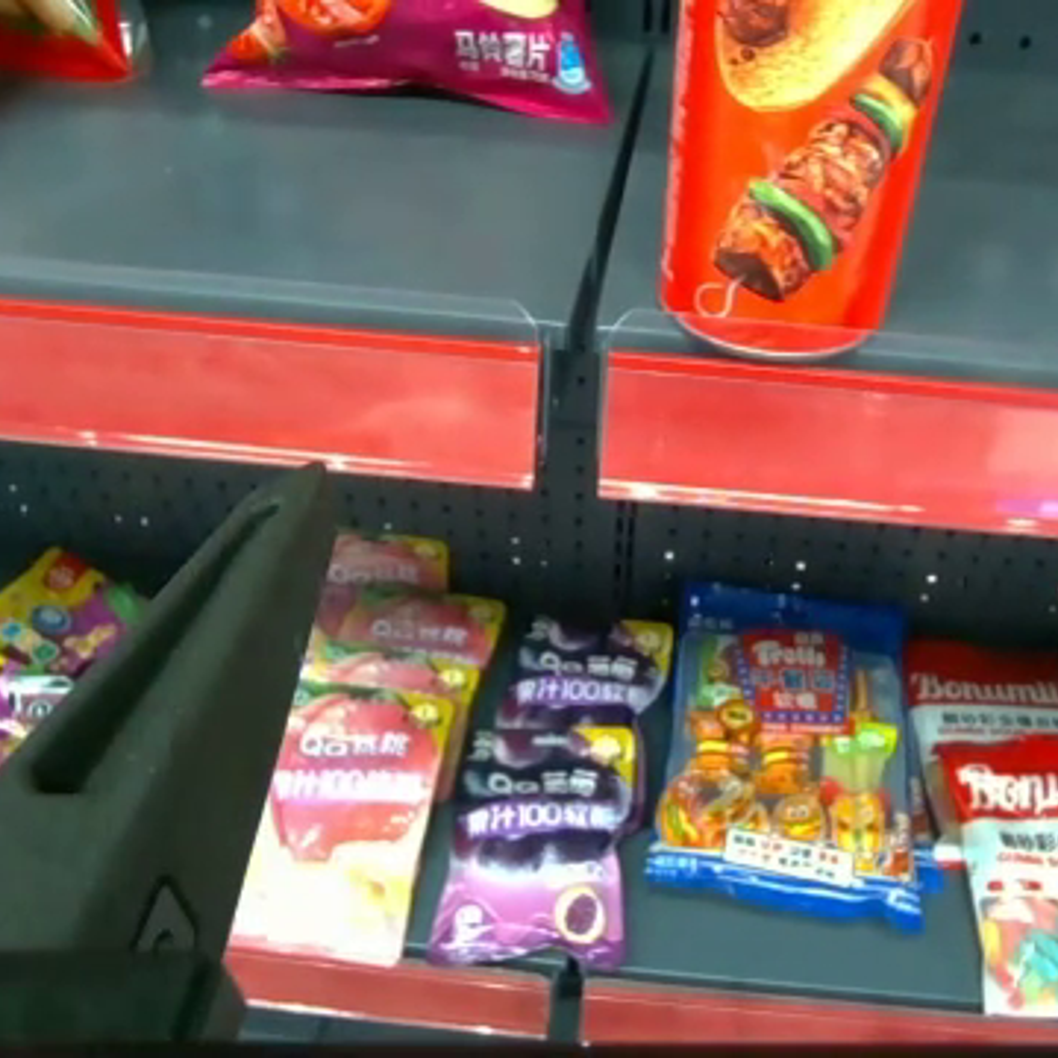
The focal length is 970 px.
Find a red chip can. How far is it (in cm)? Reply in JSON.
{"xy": [809, 74], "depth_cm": 20.8}
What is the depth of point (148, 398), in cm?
26.6
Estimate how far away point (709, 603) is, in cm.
69.2
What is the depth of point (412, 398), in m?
0.259
